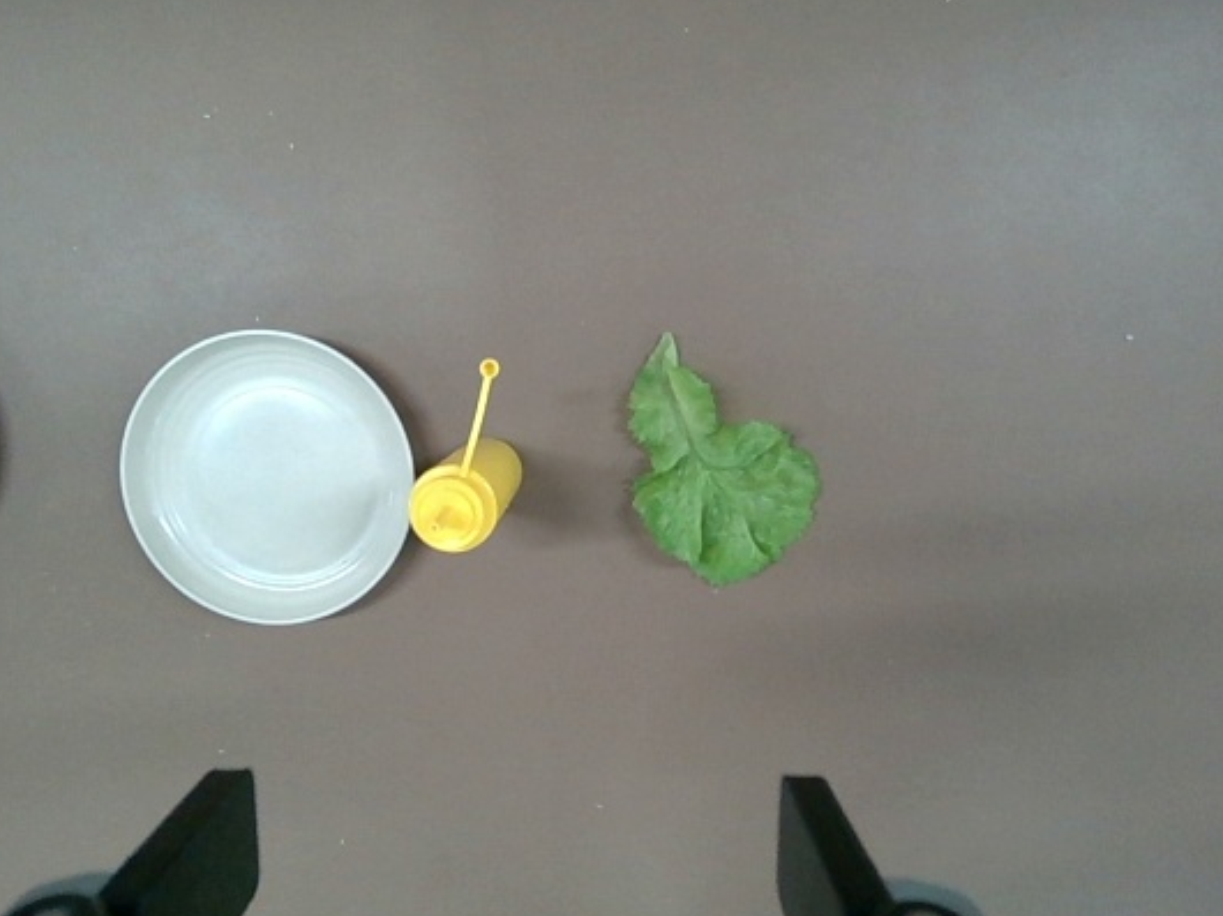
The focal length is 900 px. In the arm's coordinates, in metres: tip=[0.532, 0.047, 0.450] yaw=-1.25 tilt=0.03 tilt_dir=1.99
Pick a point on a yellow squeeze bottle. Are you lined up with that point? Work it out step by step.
Yellow squeeze bottle: pixel (458, 501)
Going straight down, the gripper lands at: (585, 480)
Offset right in the image ≈ -0.061 m
Offset up in the image ≈ 0.010 m, ignoring height (the point only appears below the landing spot because of the viewpoint)
Image right, in the arm's axes = (cos(yaw), sin(yaw)) = (cos(-1.25), sin(-1.25)) = (0.315, -0.949)
Image up, in the arm's axes = (-sin(yaw), cos(yaw)) = (0.949, 0.315)
Move = offset right × image right + offset up × image up = -0.061 × (0.315, -0.949) + 0.010 × (0.949, 0.315) = (-0.010, 0.061) m
Goal = tip + move = (0.532, 0.047) + (-0.010, 0.061) = (0.522, 0.108) m
Distance to move = √((-0.010)² + 0.061²) = 0.062 m
Lined up (within 0.02 m)? 0.062 ≥ 0.02, so no
